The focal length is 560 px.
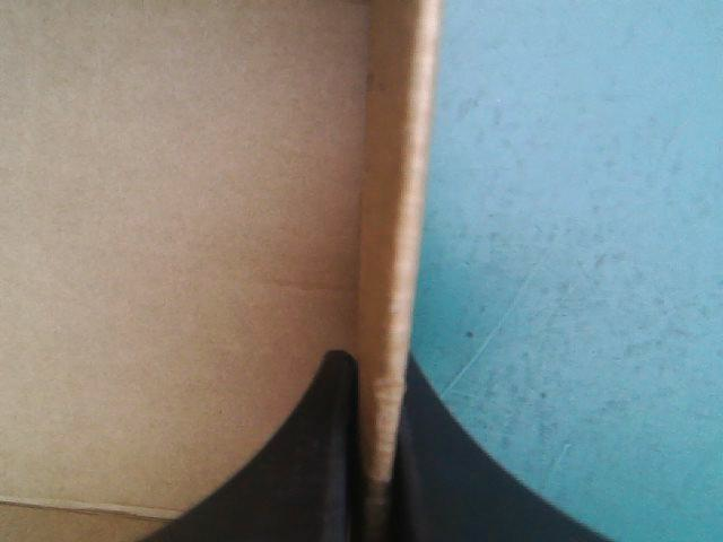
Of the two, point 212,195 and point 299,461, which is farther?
point 212,195

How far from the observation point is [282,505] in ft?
0.22

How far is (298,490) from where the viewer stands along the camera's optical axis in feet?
0.23

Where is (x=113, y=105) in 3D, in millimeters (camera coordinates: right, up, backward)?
(-76, 43, -174)

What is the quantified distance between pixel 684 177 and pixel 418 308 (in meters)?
0.09

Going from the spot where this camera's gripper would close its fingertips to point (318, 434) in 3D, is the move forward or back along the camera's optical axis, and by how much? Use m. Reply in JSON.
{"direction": "back", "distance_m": 0.037}

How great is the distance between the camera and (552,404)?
0.18m

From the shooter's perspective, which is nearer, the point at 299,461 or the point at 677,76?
the point at 299,461

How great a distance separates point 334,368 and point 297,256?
75 mm

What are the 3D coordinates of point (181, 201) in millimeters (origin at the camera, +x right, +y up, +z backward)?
(-57, 14, -177)

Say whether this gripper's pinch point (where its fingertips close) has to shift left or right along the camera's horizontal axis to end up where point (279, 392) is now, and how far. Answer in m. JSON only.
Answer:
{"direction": "left", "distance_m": 0.028}

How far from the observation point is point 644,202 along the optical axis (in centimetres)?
17.8

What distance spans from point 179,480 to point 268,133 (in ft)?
0.39

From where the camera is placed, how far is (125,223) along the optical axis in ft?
0.58

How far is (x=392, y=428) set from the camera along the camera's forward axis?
88 millimetres

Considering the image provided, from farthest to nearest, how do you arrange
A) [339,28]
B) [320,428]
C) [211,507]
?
[339,28]
[320,428]
[211,507]

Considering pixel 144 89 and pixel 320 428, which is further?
pixel 144 89

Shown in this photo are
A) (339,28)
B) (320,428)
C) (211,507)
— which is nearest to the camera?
(211,507)

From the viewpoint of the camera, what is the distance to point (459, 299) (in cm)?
18.2

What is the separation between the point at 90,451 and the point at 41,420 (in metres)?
0.02

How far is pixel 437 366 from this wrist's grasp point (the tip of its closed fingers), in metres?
0.07

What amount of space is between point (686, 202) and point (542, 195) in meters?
0.04

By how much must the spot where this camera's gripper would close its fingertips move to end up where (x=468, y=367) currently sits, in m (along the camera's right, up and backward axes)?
(0.034, -0.008, -0.061)

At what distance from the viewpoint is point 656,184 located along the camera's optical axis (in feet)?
0.58

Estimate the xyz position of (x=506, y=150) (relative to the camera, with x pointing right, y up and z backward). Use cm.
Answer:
(4.6, 3.0, -17.7)

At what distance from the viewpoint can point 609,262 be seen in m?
0.18

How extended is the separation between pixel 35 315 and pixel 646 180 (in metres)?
0.20
